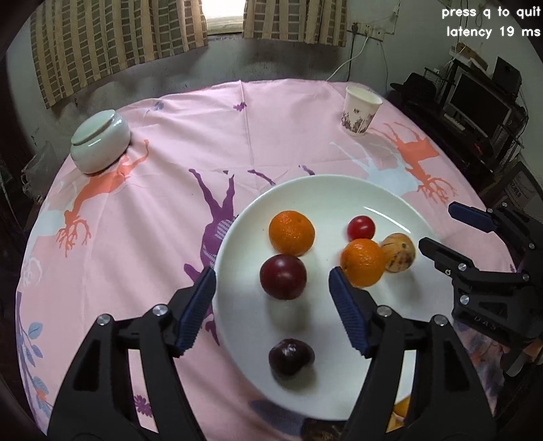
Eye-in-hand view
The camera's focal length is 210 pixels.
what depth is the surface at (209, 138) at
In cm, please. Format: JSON {"estimate_cm": 33}
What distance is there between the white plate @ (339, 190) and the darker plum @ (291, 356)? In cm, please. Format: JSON {"estimate_cm": 19}
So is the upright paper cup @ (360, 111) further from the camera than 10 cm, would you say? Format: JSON {"estimate": true}
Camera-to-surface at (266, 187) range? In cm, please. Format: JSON {"estimate_cm": 27}
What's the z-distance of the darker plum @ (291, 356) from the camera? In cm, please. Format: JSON {"estimate_cm": 13}
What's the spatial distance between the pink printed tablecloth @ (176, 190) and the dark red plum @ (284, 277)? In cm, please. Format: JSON {"estimate_cm": 19}
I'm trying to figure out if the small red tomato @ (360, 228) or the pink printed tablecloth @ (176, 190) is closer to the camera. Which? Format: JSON {"estimate": "small red tomato"}
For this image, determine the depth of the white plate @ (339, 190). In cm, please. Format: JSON {"estimate_cm": 24}
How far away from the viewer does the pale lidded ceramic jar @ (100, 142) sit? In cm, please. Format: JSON {"estimate_cm": 26}
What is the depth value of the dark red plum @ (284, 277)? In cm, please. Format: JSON {"estimate_cm": 16}
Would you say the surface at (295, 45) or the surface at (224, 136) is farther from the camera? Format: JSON {"estimate": "surface at (295, 45)"}
